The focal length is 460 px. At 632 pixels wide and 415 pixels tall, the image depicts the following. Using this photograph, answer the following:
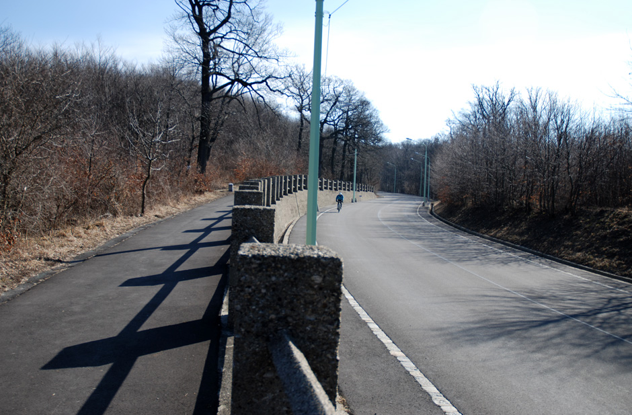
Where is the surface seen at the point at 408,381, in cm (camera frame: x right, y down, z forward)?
(106, 199, 522)

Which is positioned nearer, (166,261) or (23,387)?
(23,387)

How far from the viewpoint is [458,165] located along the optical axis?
33.5 metres

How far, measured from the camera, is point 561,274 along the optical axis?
13594mm

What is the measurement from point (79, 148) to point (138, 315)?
1118cm

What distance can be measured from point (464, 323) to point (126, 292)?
589 centimetres

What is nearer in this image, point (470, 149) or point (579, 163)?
point (579, 163)

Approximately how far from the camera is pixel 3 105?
1027cm

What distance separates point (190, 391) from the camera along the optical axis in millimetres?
4543

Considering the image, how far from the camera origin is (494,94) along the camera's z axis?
5300cm

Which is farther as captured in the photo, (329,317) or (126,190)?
(126,190)

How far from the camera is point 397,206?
48.3 metres

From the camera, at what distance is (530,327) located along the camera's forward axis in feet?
25.2

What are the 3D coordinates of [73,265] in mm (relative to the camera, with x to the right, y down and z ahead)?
(-5293, 1263, 9945)

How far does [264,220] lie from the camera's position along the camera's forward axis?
20.8ft

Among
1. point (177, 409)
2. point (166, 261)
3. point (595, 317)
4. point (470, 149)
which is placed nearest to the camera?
point (177, 409)

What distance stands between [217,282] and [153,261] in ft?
8.17

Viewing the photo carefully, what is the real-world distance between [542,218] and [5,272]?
20.7 m

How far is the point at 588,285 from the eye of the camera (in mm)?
12047

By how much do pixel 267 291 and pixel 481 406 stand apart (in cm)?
314

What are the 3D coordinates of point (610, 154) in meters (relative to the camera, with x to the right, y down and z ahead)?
(12.32, -2.22, 19.03)

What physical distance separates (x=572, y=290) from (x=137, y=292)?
998 centimetres

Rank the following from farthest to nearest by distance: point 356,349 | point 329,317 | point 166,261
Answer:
point 166,261
point 356,349
point 329,317
